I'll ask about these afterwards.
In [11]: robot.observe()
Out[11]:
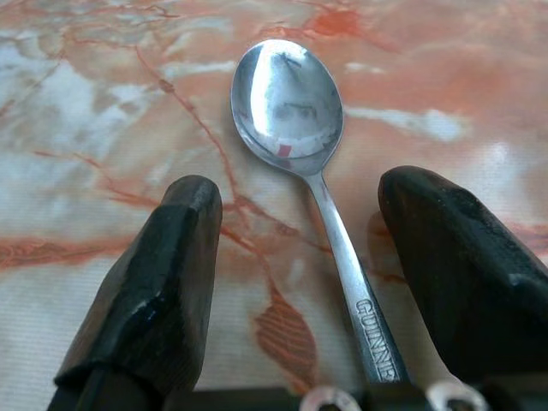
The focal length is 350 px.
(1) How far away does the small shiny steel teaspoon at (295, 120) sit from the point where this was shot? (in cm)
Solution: About 11.9 cm from the camera.
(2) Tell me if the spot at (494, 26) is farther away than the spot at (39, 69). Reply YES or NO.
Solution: NO.
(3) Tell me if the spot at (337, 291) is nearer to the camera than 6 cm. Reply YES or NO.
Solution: NO.
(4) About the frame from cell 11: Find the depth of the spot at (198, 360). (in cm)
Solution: Depth: 8.0 cm.
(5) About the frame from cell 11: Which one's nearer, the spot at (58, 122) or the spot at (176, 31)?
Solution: Pretty sure it's the spot at (58, 122).
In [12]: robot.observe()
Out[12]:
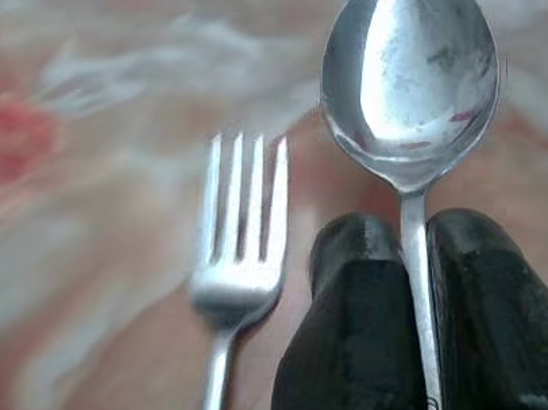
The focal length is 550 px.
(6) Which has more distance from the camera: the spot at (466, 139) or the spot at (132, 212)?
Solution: The spot at (132, 212) lies farther out.
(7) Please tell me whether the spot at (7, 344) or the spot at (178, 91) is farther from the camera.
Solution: The spot at (178, 91).
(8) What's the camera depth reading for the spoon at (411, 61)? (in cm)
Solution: 12.1 cm from the camera.
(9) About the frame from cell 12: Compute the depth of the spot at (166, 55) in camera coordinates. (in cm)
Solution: Approximately 21.0 cm.
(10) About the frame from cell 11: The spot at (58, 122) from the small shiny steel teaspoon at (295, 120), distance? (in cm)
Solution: That's roughly 11.6 cm.
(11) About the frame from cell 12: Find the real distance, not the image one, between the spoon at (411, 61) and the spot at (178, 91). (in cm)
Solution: My estimate is 9.8 cm.
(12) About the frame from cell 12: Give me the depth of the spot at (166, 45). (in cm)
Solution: It's about 21.5 cm away.
